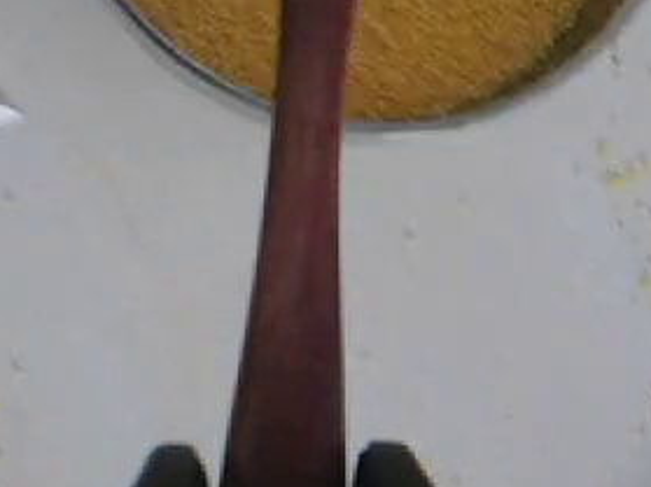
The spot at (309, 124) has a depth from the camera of 4.3 in.
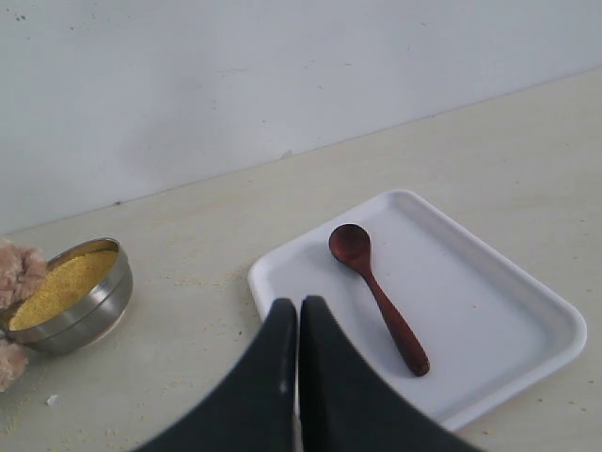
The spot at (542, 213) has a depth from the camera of 16.3 in.
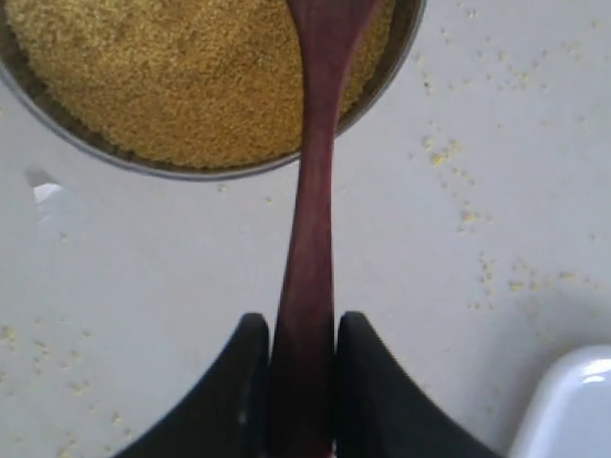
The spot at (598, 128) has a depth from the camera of 9.3 in.
